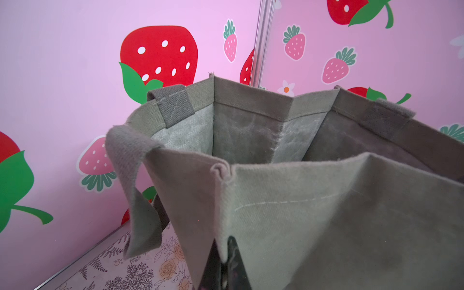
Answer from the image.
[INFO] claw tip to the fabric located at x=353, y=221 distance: 4 in.
